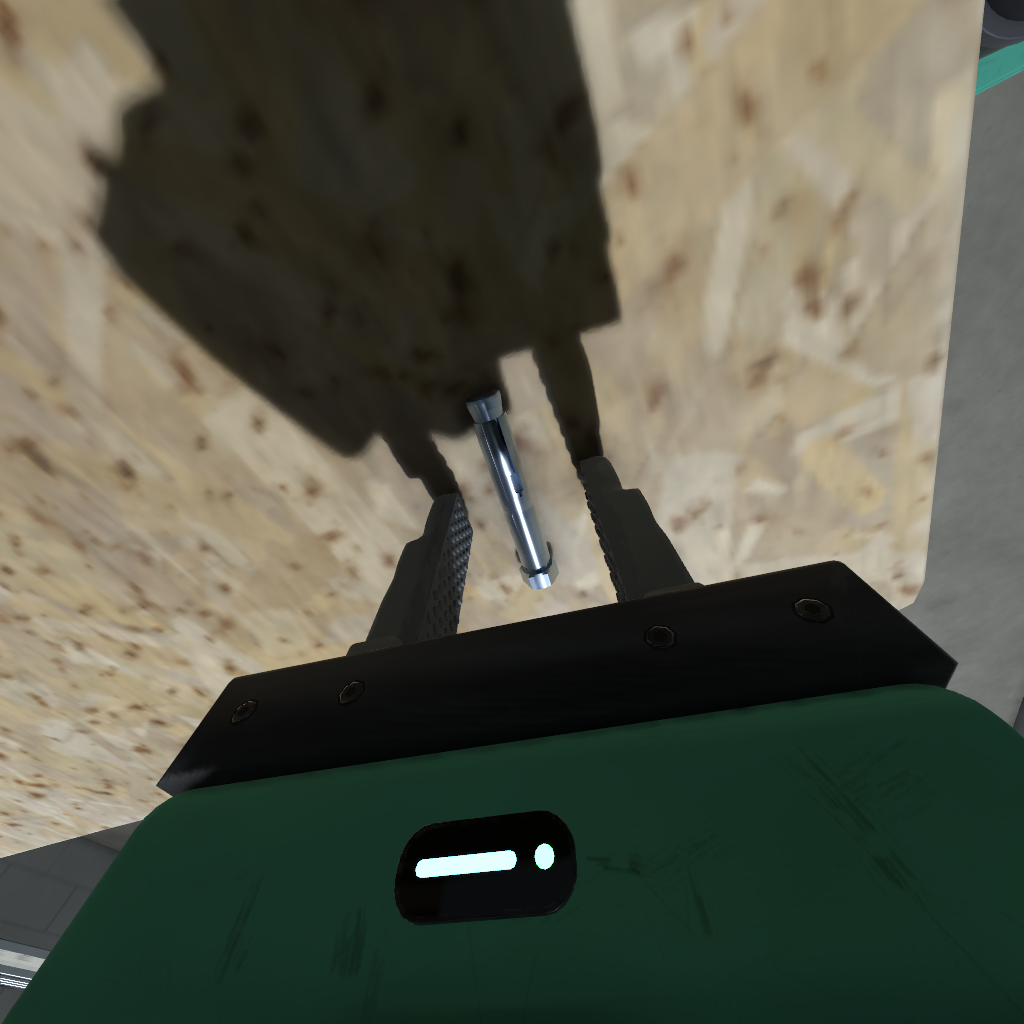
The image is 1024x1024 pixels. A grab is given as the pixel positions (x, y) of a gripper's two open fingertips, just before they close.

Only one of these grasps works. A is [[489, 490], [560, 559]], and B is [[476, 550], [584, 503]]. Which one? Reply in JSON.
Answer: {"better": "B", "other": "too_narrow"}

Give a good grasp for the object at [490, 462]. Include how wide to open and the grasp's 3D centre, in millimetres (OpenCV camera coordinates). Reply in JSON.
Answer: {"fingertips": [[473, 502], [559, 482]], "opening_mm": 35, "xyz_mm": [2, -8, 154]}

